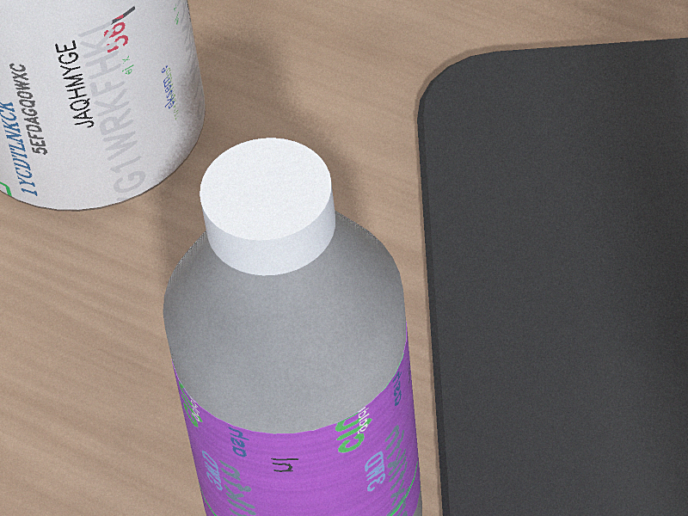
pixel (666, 230) camera depth = 70.3 cm.
the bottle at (291, 347) ↔ pixel (647, 321) distance = 15.4 cm.
the bottle at (291, 347) z distance from camera = 56.5 cm.
